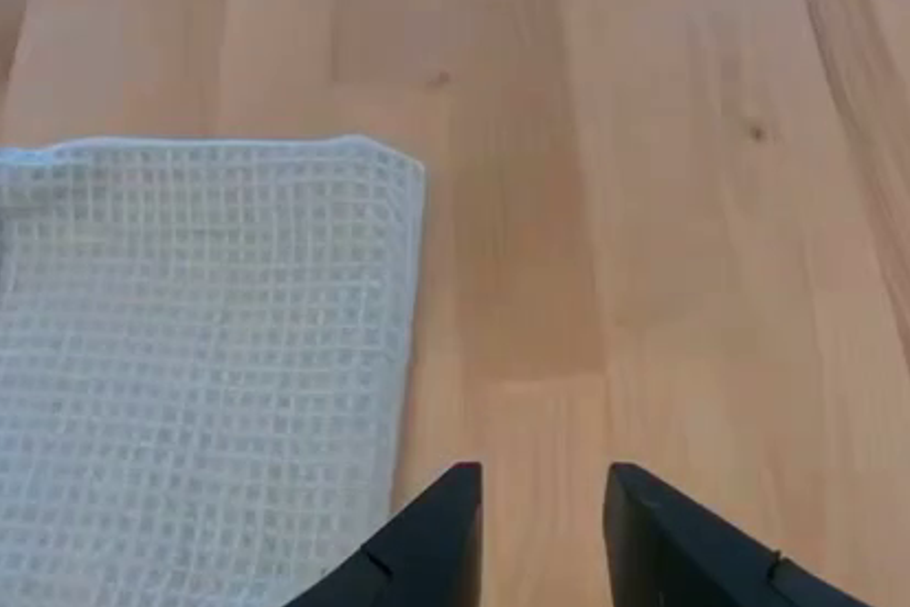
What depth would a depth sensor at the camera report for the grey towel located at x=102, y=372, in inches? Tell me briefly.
9.8 inches or so.
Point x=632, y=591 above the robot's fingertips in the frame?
No.
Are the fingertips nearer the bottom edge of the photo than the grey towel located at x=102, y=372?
Yes.
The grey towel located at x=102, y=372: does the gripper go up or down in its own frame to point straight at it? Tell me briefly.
You'd move down.
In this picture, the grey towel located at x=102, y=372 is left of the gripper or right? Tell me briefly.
Left, no doubt.
